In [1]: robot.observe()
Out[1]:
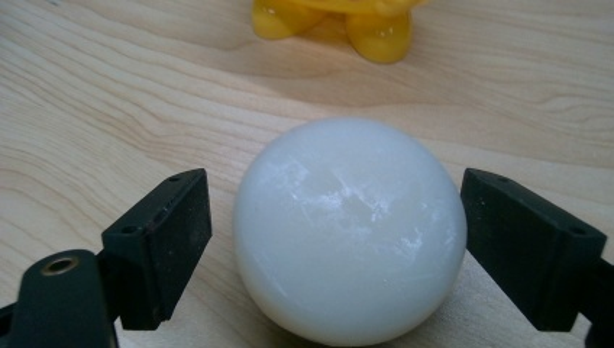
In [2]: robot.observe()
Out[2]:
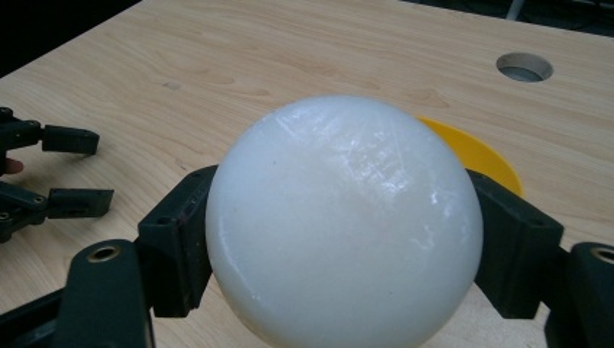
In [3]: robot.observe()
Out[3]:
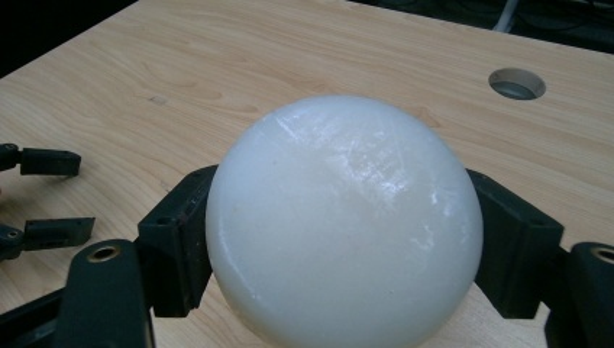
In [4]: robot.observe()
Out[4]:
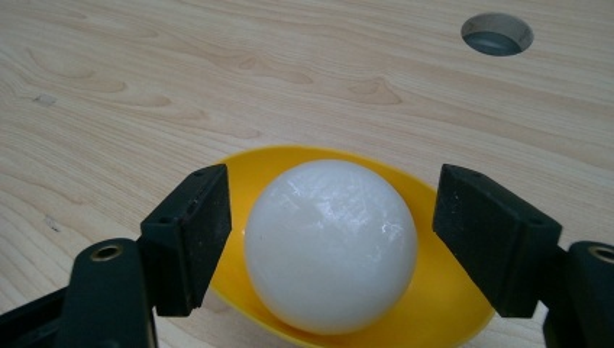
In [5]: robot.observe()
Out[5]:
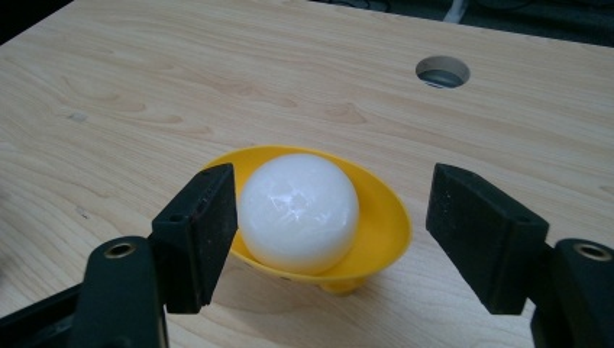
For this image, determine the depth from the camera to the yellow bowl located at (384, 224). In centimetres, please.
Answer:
17.7 centimetres.
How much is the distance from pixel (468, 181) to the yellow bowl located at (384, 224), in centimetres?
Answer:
9.4 centimetres.
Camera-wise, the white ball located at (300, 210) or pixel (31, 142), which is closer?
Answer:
The white ball located at (300, 210).
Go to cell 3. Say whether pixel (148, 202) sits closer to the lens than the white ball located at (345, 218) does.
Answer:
No.
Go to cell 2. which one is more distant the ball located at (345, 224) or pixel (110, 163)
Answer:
Pixel (110, 163).
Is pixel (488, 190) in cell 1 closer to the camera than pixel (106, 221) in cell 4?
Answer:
Yes.
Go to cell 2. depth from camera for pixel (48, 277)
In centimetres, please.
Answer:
22.5 centimetres.
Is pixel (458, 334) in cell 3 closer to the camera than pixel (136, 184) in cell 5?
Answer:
Yes.
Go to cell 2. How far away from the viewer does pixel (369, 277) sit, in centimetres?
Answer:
6.4 centimetres.
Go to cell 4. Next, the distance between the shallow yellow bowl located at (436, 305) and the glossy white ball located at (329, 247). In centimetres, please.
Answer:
4.9 centimetres.
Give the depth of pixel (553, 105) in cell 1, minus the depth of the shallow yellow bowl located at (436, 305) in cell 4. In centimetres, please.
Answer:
2.5 centimetres.
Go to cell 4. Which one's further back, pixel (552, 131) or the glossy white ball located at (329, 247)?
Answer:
Pixel (552, 131).
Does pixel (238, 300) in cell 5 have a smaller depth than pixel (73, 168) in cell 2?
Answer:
Yes.
